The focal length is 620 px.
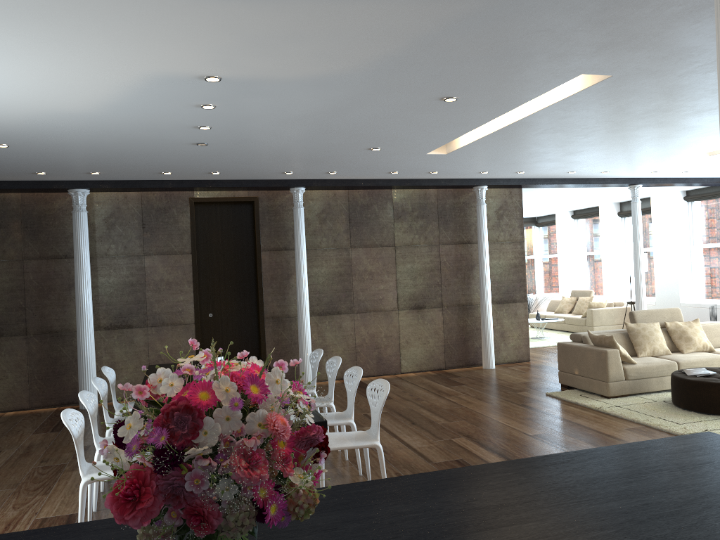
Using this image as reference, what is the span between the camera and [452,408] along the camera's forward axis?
23.8ft

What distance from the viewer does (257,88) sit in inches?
178

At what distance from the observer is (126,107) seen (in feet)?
16.0

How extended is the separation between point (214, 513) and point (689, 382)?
20.8 ft

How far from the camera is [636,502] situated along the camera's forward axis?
179 centimetres

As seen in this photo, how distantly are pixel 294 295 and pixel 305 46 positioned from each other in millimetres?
5886

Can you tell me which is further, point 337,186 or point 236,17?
point 337,186

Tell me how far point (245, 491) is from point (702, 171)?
10656 mm

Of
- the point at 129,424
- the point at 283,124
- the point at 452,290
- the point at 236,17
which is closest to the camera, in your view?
the point at 129,424

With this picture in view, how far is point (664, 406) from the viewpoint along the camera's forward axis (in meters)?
6.77

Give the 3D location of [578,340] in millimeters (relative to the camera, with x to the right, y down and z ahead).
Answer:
(2819, 912, 8050)

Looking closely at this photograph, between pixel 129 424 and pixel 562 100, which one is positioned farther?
pixel 562 100

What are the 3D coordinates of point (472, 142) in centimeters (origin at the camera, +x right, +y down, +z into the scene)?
(124, -140, 686)

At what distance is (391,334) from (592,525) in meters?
8.10

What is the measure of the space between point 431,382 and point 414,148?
3.59 meters

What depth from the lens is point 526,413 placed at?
269 inches

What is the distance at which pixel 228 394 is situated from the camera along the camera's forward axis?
4.59 ft

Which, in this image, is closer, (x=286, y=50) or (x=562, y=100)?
(x=286, y=50)

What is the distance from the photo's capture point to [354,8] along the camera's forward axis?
323 centimetres

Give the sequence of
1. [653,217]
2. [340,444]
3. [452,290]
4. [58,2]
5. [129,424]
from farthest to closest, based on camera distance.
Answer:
[653,217] > [452,290] > [340,444] > [58,2] > [129,424]

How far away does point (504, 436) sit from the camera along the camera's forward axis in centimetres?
592

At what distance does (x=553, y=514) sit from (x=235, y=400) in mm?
965

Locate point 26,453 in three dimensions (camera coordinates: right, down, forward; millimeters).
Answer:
(-3295, 1809, 6158)
